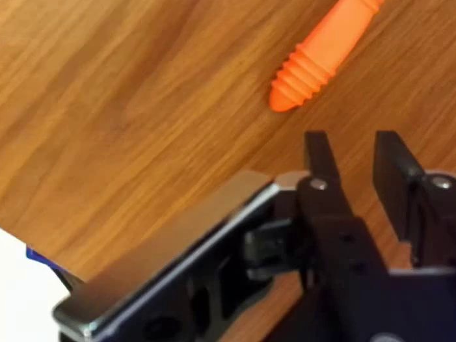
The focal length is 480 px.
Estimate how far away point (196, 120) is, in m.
0.232
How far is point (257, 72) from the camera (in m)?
0.232
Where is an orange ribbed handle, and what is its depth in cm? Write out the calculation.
Location: (309, 67)
Endpoints: (316, 27), (348, 54)
Apparent size = √((348 − 316)² + (54 − 27)²) = 42 px
Physical size ≈ 2.0 cm
Distance from the camera = focal length × physical size ÷ apparent size = 480 × 2.0 ÷ 42 = 22.9 cm
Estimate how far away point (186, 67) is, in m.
0.224
